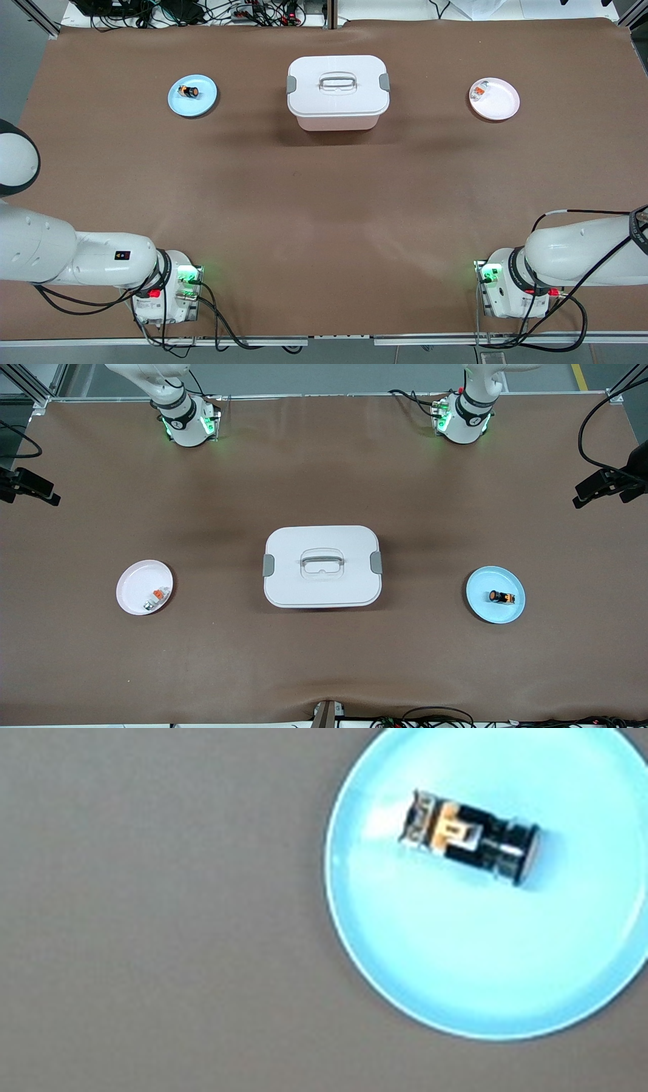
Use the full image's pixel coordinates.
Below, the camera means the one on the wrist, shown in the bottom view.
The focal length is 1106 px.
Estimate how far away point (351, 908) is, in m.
0.596
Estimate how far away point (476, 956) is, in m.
0.604
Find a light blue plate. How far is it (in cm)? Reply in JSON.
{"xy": [541, 965], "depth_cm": 60.2}
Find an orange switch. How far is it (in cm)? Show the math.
Location: (473, 840)
Edges: (405, 816), (529, 855)
Span in the image = sqrt((529 - 405)**2 + (855 - 816)**2) = 130 px
True span ~ 6.7 cm
Depth = focal length * true span / span in the image = 1106 * 6.7 / 130 = 57.0 cm
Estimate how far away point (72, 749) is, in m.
0.604
